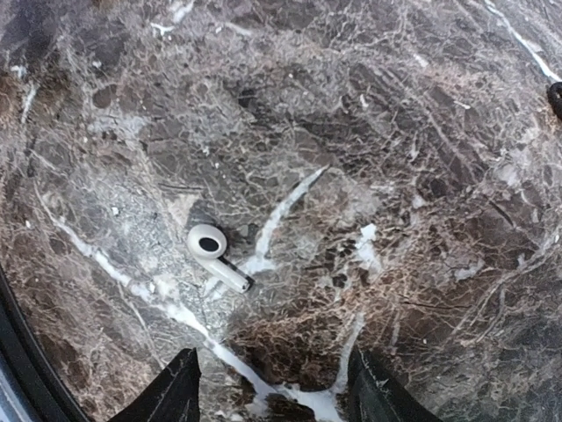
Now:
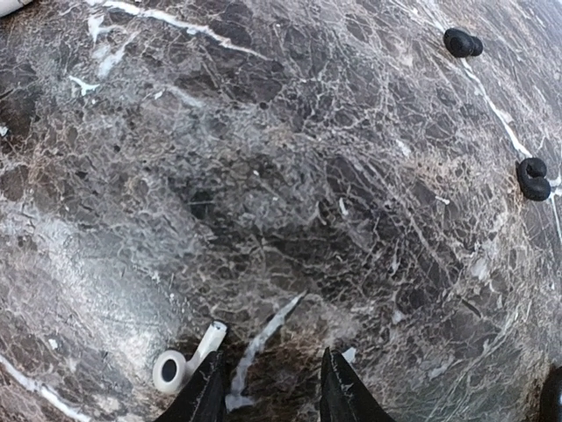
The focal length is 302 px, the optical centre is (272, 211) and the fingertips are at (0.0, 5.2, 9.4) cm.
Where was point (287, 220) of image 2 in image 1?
[314, 108]
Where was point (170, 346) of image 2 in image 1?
[209, 206]
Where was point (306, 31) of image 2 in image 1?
out of view
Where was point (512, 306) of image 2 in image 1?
[550, 225]
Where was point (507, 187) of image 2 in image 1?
[537, 106]
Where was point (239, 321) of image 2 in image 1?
[269, 186]
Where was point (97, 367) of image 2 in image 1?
[147, 228]
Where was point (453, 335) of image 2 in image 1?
[481, 236]
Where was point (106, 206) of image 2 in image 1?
[174, 103]
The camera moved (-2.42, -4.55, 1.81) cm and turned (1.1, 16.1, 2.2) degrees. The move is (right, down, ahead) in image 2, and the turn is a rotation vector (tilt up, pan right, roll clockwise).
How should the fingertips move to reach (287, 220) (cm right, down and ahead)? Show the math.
Match in image 1: (314, 108)
Lens distortion: small
Corrected for the turn = (314, 108) rotated by (-1.1, -16.1, -2.2) degrees = (225, 114)
Shift in y = 114 - 220 = -106 px
Pixels from centre = 114 - 211 = -97 px
Depth = (focal length * move down - pixels from centre * move ahead) / shift = (302 * (-4.55) - (-97) * 1.81) / (-106) = (-1374.1 - (-175.57)) / (-106) = -1198.53 / (-106) = 11.3 cm
Right of the camera = (x - centre x) * depth / focal length = (287 - 272) * 11.3 / 302 = 0.6 cm
Down from the camera = (y - centre y) * depth / focal length = (220 - 211) * 11.3 / 302 = 0.3 cm
From the fingertips = (right, down, depth) - fingertips = (0.6, 0.3, 11.3) - (0.0, 5.2, 9.4) = (0.6, -4.9, 1.9) cm
If I closed now, would that point be between the fingertips? no
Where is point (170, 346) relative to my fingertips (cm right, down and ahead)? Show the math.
Match in image 1: (209, 206)
Lens distortion: too large to triangulate
Depth ≈ 9.5 cm
Right of the camera ≈ -3.6 cm
Down from the camera ≈ 4.7 cm
From the fingertips = (right, down, depth) - fingertips = (-3.6, 4.7, 9.5) - (0.0, 5.2, 9.4) = (-3.6, -0.5, 0.1) cm
If I closed now, would that point be between the fingertips? maybe
